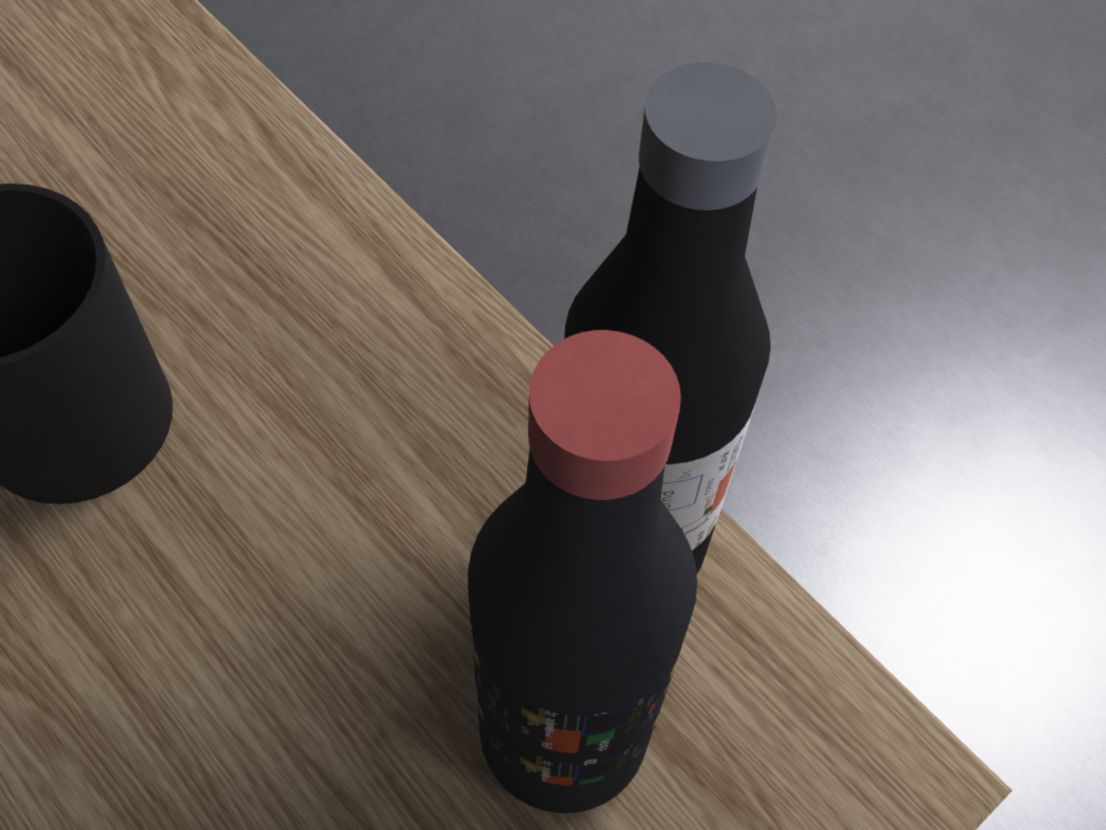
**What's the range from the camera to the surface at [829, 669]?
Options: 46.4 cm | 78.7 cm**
46.4 cm

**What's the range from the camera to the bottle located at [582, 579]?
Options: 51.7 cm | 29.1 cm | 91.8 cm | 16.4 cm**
29.1 cm

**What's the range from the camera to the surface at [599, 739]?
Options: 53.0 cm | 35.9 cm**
35.9 cm

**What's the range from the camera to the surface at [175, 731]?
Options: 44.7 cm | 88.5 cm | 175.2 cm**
44.7 cm

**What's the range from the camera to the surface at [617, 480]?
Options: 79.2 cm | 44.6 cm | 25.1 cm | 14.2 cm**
25.1 cm

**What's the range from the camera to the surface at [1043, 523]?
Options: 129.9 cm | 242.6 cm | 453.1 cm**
129.9 cm

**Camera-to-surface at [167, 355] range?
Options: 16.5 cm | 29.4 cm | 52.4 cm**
52.4 cm

